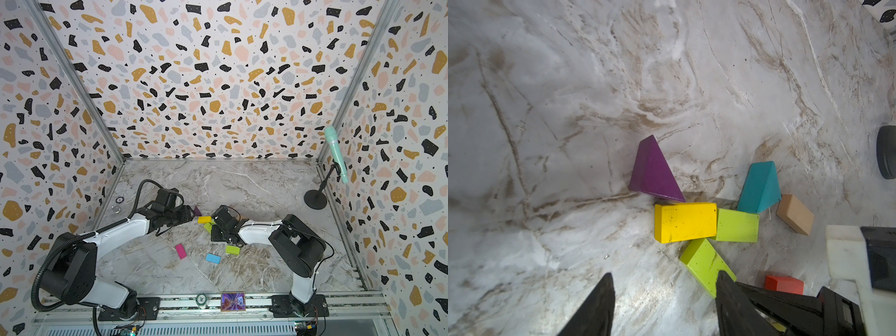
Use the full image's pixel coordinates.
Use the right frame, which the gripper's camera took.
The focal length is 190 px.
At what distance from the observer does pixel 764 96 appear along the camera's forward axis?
0.252 meters

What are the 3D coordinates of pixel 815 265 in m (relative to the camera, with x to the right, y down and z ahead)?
(0.218, 0.140, 0.293)

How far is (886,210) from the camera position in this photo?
44.1 centimetres

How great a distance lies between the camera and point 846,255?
126 millimetres

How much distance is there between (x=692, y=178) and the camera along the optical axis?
191 millimetres

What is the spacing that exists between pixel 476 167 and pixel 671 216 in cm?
13.6

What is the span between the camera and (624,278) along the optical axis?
15.3 centimetres

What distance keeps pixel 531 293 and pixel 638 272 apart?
0.248 ft

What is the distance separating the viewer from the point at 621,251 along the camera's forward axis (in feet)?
0.502

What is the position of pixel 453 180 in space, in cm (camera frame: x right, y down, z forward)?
(-13.0, 0.7, 10.8)

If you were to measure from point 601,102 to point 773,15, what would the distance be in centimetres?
26.9

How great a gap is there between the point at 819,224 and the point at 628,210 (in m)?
0.308

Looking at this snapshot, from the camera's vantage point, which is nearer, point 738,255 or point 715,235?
point 715,235

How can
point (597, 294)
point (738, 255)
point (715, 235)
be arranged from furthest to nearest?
point (738, 255) → point (715, 235) → point (597, 294)

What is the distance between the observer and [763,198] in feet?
0.654

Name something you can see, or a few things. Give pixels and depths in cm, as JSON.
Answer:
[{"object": "yellow brick", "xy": [685, 223], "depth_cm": 16.6}]

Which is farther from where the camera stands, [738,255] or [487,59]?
[738,255]

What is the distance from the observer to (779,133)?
264 mm
